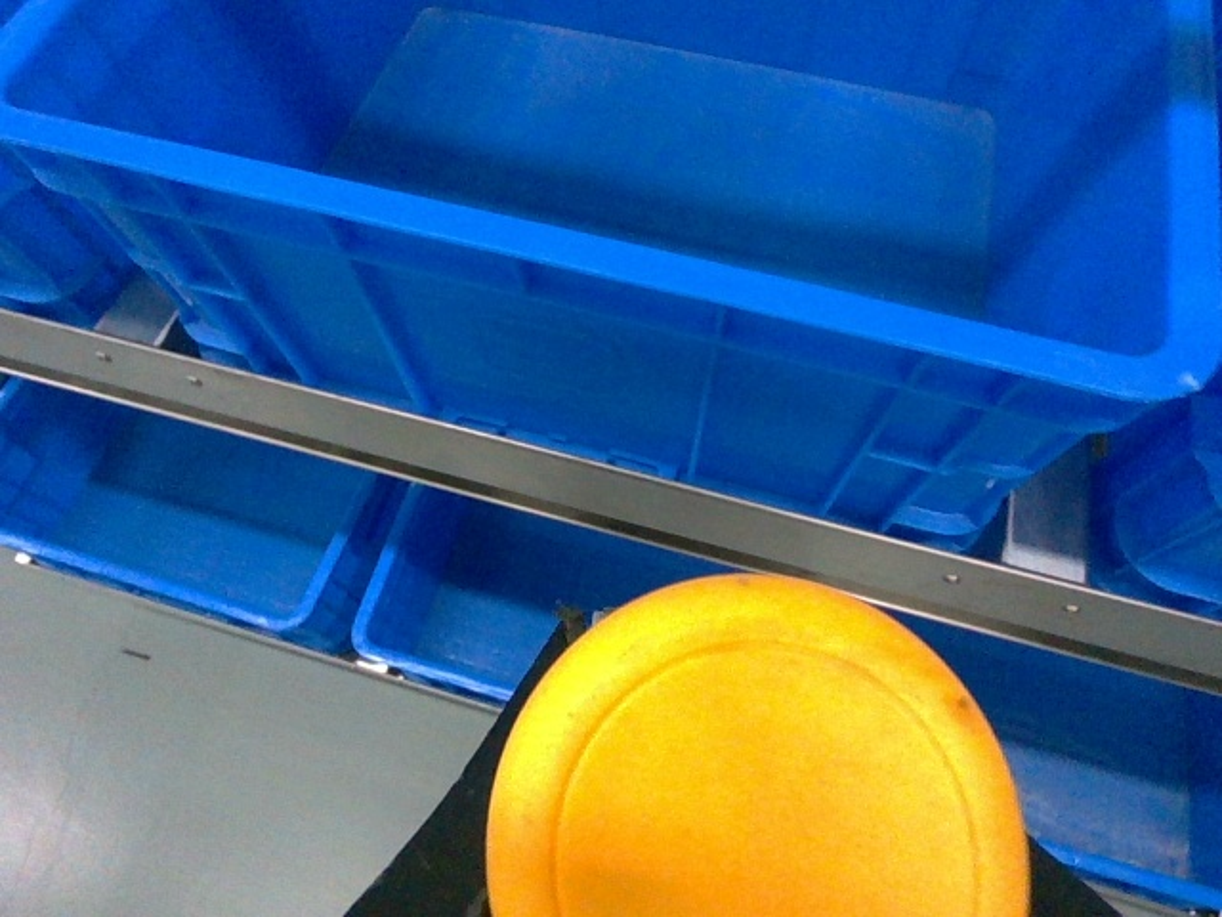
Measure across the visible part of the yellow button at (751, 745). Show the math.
Real span ~ 4.2 cm
Endpoints: (505, 745), (999, 745)
Span in the image = 999 - 505 = 494 px
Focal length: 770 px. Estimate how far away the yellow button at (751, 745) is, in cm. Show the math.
Distance from the camera = focal length * real span / span in the image = 770 * 4.2 / 494 = 6.5 cm
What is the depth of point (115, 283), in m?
0.412
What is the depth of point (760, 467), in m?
0.326
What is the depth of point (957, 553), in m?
0.348
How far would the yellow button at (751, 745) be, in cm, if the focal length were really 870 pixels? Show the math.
Distance from the camera = focal length * real span / span in the image = 870 * 4.2 / 494 = 7.4 cm
